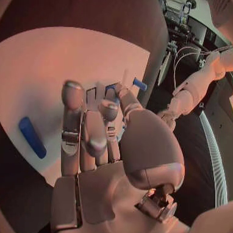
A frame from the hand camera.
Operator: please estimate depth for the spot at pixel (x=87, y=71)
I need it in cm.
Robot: 10.8 cm from the camera.
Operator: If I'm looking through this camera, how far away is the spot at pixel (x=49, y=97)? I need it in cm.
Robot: That's 7.8 cm.
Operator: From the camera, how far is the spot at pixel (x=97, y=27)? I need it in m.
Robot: I'd say 0.084 m.
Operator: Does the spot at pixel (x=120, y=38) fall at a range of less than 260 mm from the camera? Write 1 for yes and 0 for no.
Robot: 1
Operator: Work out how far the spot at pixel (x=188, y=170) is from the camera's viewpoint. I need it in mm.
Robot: 794 mm.
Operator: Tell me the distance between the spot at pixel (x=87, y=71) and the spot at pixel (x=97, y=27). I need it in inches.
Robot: The distance is about 2.1 in.
